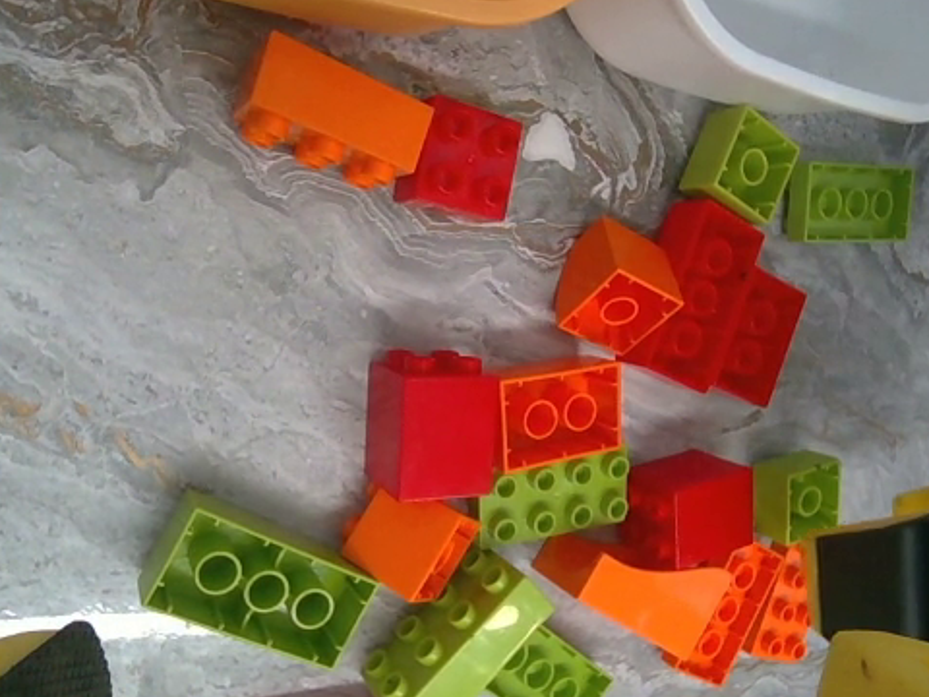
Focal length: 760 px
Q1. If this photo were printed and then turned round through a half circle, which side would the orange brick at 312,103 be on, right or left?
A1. Right.

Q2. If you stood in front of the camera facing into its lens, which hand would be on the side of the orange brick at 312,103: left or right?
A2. Right.

